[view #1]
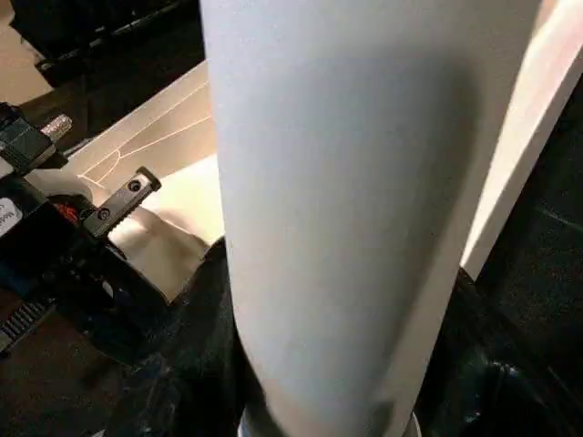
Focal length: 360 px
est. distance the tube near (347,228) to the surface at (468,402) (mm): 44
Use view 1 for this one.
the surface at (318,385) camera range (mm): 68
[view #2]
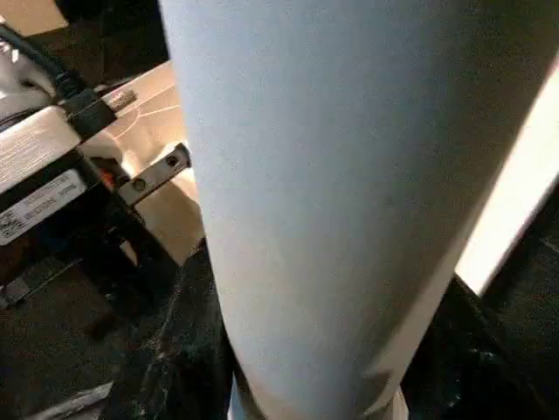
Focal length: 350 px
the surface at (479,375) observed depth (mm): 64
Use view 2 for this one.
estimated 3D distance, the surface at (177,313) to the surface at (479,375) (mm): 59
